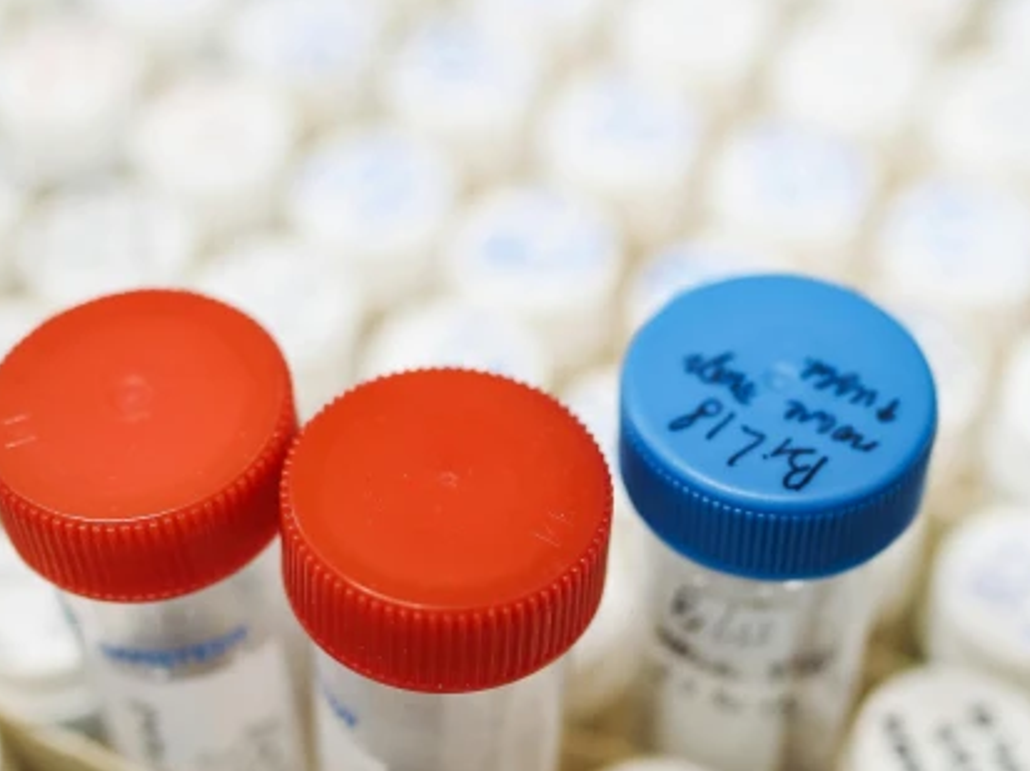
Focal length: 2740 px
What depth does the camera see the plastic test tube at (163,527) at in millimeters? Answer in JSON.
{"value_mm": 286}

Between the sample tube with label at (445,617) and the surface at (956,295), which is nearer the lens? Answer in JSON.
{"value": "sample tube with label at (445,617)"}

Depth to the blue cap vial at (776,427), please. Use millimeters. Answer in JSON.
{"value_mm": 296}

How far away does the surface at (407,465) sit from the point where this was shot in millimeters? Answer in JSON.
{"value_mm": 289}

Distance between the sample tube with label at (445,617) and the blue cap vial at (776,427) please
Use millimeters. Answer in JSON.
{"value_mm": 45}

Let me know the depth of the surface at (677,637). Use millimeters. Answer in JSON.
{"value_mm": 315}

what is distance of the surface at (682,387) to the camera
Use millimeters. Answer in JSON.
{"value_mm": 301}

